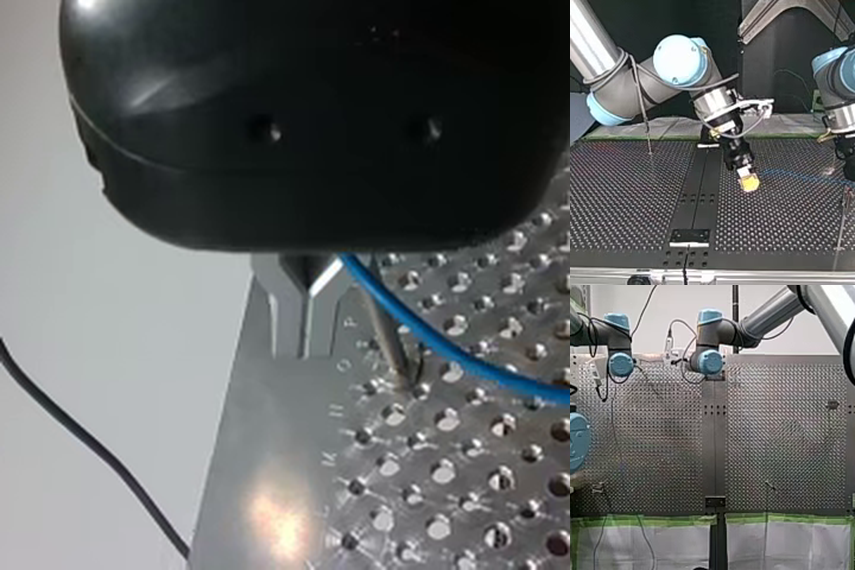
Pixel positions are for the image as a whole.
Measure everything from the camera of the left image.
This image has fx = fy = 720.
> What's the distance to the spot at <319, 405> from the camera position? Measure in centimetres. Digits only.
29.3
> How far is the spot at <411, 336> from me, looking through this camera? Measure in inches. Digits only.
11.6
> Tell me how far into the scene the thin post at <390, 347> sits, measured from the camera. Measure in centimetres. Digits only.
26.6
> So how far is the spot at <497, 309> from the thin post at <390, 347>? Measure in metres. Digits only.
0.055
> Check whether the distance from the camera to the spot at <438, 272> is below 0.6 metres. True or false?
True
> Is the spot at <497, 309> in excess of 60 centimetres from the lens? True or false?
False
